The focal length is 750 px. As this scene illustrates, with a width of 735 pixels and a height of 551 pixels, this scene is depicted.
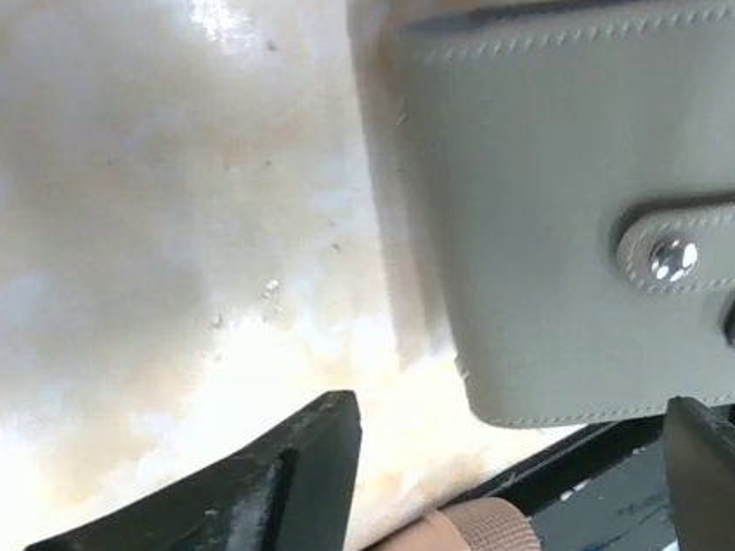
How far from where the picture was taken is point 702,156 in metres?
0.146

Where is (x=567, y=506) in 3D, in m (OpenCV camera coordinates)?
(0.089, 0.103, 0.319)

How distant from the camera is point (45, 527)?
0.573ft

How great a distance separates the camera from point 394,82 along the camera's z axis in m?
0.164

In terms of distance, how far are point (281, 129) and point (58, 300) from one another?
52 mm

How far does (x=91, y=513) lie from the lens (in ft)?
0.587

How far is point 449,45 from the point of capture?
5.55 inches

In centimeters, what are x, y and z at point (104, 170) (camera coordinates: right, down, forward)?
(-4.5, -1.8, 14.2)

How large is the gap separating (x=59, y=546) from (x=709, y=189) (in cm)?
13.1

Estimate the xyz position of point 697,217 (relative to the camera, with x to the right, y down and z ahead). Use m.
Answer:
(0.070, -0.013, 0.150)

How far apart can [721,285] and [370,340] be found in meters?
0.090

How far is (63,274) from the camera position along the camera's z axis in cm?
14.8

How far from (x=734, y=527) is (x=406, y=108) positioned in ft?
0.324

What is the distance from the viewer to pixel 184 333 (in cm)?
16.8

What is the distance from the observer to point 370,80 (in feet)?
0.527

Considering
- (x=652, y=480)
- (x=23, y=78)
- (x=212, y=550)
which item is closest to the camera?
(x=212, y=550)

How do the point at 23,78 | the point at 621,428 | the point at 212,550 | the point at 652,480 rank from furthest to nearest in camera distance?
1. the point at 652,480
2. the point at 621,428
3. the point at 23,78
4. the point at 212,550

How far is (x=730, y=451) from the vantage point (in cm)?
10.0

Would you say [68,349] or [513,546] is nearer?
[68,349]

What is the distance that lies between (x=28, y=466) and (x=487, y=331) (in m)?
0.100

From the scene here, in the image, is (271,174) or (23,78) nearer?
(23,78)

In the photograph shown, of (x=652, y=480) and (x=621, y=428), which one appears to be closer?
(x=621, y=428)

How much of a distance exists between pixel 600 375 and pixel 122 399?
0.351 ft
